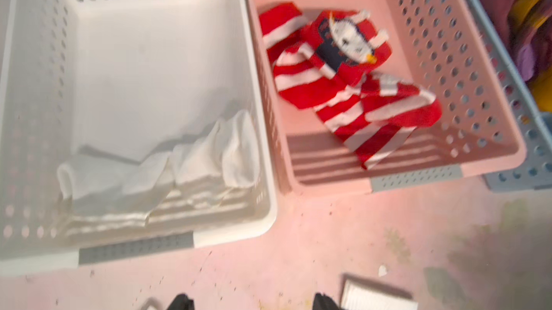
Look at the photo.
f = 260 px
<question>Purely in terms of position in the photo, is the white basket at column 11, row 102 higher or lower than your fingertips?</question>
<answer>higher</answer>
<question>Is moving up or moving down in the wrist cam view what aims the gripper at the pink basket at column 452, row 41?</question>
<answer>up</answer>
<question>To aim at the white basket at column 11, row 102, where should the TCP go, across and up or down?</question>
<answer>left by 20.2 cm and up by 2.3 cm</answer>
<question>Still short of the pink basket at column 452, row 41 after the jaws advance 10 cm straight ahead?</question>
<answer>yes</answer>
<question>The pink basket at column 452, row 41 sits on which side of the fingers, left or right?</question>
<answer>right</answer>
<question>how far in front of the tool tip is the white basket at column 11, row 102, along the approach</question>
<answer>roughly 14.9 cm</answer>
